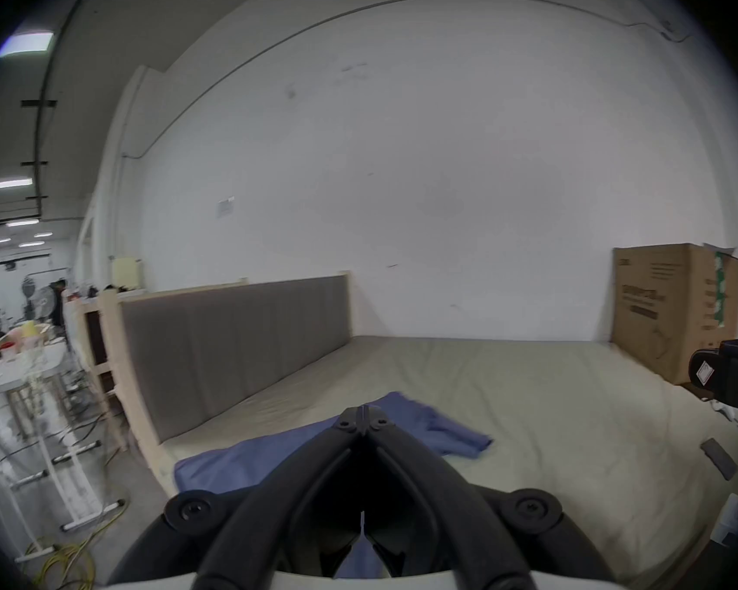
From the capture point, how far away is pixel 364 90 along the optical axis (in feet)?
4.126

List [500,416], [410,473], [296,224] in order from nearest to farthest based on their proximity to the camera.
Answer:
1. [410,473]
2. [500,416]
3. [296,224]

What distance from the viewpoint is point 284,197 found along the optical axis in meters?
1.522

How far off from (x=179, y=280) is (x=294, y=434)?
2.467 meters

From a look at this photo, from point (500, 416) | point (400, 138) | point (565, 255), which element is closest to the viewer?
point (500, 416)

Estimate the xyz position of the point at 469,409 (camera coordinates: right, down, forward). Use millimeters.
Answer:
(265, 295, 563)

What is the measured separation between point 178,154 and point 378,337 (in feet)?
9.753

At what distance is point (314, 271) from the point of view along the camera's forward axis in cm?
150.3

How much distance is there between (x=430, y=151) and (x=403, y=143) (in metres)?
0.166

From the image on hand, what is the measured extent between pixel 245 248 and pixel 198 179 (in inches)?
41.78

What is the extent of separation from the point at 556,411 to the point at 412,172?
4.116 ft

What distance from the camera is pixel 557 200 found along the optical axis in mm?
976

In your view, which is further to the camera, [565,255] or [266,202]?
[266,202]

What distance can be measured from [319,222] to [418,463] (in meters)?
1.511

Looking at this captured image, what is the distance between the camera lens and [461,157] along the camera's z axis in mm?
1134

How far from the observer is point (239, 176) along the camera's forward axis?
164.9cm

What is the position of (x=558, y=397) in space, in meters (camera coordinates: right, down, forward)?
(0.550, 0.285, 0.533)

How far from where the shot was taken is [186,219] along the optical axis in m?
1.951

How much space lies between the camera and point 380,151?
1.281m

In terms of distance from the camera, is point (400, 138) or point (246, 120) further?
point (246, 120)

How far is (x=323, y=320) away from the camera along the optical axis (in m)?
1.105

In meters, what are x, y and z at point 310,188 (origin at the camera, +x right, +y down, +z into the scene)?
(-0.367, -0.680, 1.451)

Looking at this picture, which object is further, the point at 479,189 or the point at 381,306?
the point at 381,306
